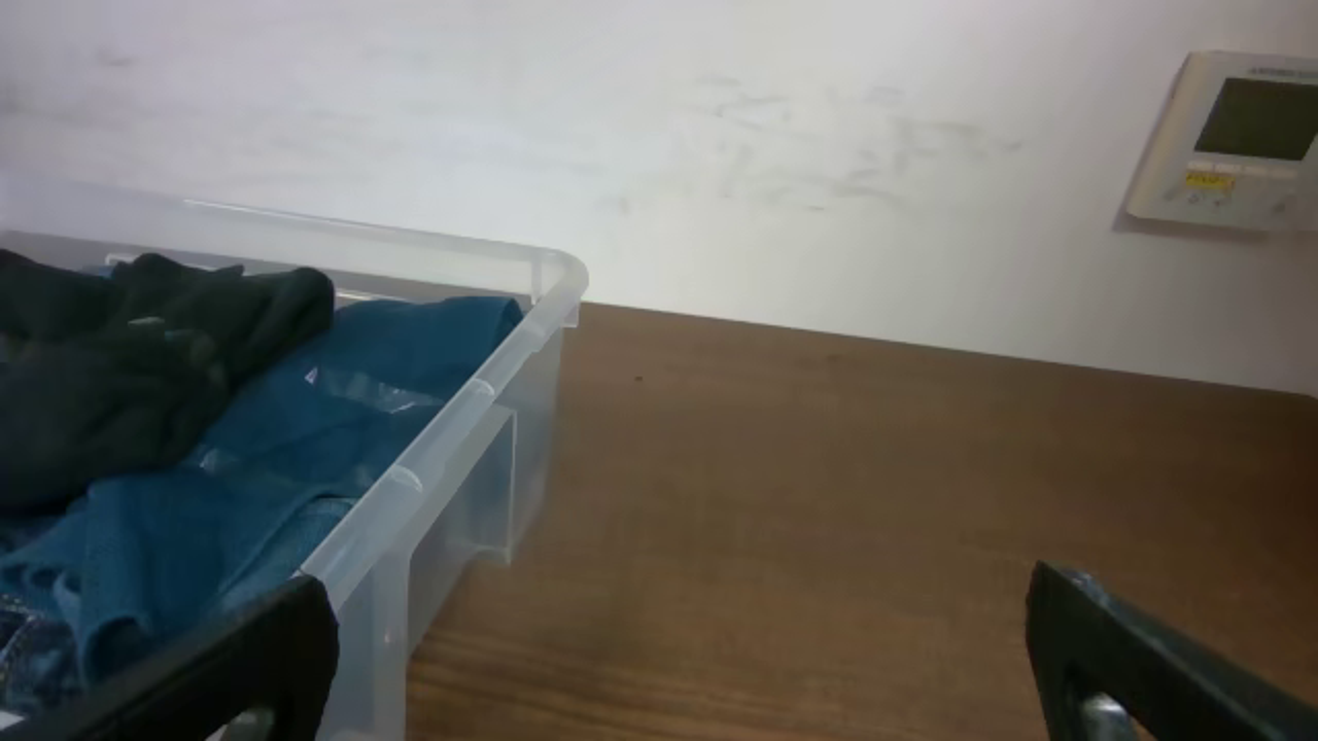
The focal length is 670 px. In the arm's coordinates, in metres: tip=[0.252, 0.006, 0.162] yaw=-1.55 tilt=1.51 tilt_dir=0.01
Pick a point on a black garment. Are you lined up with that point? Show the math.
Black garment: at (130, 348)
Going straight down, the gripper lands: below the picture
Gap right in the picture ≈ -0.192 m
Gap up in the picture ≈ 0.153 m
Picture right, in the arm's axes = (cos(yaw), sin(yaw)) = (cos(-1.55), sin(-1.55)) = (0.021, -1.000)
Picture up, in the arm's axes = (-sin(yaw), cos(yaw)) = (1.000, 0.021)
Move = gap right × picture right + gap up × picture up = -0.192 × (0.021, -1.000) + 0.153 × (1.000, 0.021) = (0.149, 0.195) m
Goal = tip + move = (0.252, 0.006) + (0.149, 0.195) = (0.401, 0.201) m
Length of the move = √(0.149² + 0.195²) = 0.245 m
Lined up (within 0.02 m)? 0.245 ≥ 0.02, so no
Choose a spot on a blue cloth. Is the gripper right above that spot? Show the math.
Blue cloth: at (180, 538)
Going straight down, the gripper lands: below the picture
Gap right in the picture ≈ -0.139 m
Gap up in the picture ≈ 0.088 m
Picture right, in the arm's axes = (cos(yaw), sin(yaw)) = (cos(-1.55), sin(-1.55)) = (0.021, -1.000)
Picture up, in the arm's axes = (-sin(yaw), cos(yaw)) = (1.000, 0.021)
Move = gap right × picture right + gap up × picture up = -0.139 × (0.021, -1.000) + 0.088 × (1.000, 0.021) = (0.085, 0.141) m
Goal = tip + move = (0.252, 0.006) + (0.085, 0.141) = (0.337, 0.147) m
Length of the move = √(0.085² + 0.141²) = 0.165 m
Lined up (within 0.02 m)? 0.165 ≥ 0.02, so no
